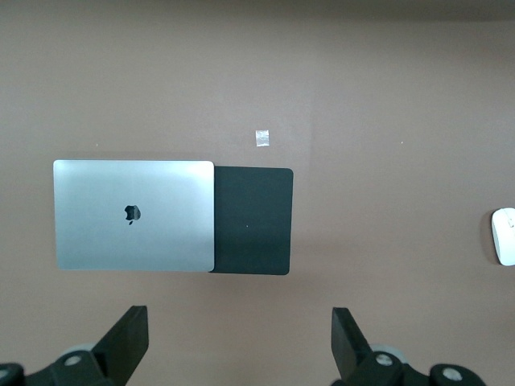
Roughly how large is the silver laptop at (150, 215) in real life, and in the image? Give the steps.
True span ~ 30.3 cm
Edge pixels: (55, 215), (214, 216)
Span in pixels = sqrt((214 - 55)**2 + (216 - 215)**2) = 159 px
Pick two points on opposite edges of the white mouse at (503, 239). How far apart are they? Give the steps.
True span ~ 10.9 cm
Edge pixels: (503, 208), (503, 264)
Span in pixels = 264 - 208 = 56 px
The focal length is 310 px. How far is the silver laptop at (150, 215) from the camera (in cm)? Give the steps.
Depth = focal length * true span / span in pixels = 310 * 30.3 / 159 = 59.1 cm
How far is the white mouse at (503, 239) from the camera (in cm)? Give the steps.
Depth = focal length * true span / span in pixels = 310 * 10.9 / 56 = 60.3 cm
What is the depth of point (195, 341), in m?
0.617
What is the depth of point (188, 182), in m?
0.584
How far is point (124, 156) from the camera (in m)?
0.590
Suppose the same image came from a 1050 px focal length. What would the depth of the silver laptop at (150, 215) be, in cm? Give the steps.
Depth = focal length * true span / span in pixels = 1050 * 30.3 / 159 = 200.1 cm
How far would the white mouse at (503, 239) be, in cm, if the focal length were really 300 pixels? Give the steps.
Depth = focal length * true span / span in pixels = 300 * 10.9 / 56 = 58.4 cm
